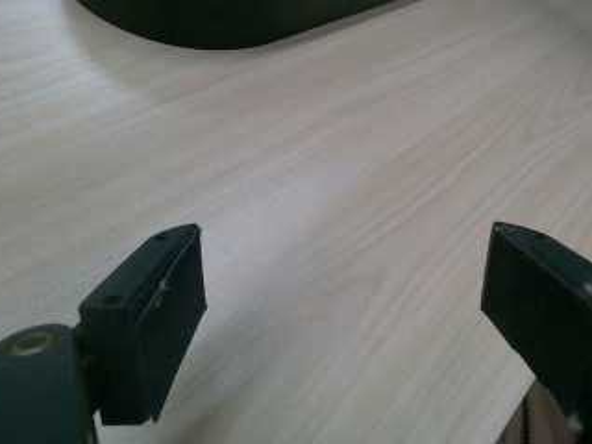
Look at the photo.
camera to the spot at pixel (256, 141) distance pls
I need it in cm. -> The spot at pixel (256, 141) has a depth from the camera of 18.3 cm.
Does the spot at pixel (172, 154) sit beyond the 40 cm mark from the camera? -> no
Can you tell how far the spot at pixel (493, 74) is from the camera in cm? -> The depth of the spot at pixel (493, 74) is 25.6 cm.
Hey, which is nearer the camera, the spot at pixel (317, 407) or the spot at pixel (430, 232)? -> Between the spot at pixel (317, 407) and the spot at pixel (430, 232), the one more in the foreground is the spot at pixel (317, 407).
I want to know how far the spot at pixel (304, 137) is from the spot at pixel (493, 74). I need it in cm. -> Measured point to point, the spot at pixel (304, 137) and the spot at pixel (493, 74) are 15.1 cm apart.
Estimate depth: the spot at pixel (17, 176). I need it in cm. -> From the lens, the spot at pixel (17, 176) is about 14.9 cm away.
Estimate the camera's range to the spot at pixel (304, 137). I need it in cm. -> Looking through the camera, the spot at pixel (304, 137) is about 19.0 cm away.
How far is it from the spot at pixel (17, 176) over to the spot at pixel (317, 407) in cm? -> The vector from the spot at pixel (17, 176) to the spot at pixel (317, 407) has a length of 13.5 cm.
